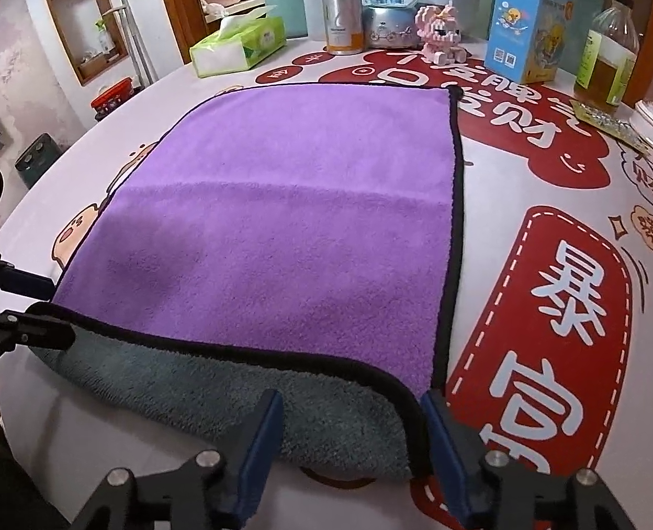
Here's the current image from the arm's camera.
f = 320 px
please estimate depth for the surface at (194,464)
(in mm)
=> Approximately 66 mm.
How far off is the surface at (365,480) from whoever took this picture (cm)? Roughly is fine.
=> Approximately 11 cm.
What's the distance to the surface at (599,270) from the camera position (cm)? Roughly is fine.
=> Approximately 15 cm.
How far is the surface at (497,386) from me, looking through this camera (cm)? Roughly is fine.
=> Approximately 13 cm.
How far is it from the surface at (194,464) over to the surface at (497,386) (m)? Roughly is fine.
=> Approximately 0.13 m.
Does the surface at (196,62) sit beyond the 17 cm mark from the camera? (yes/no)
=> Yes.
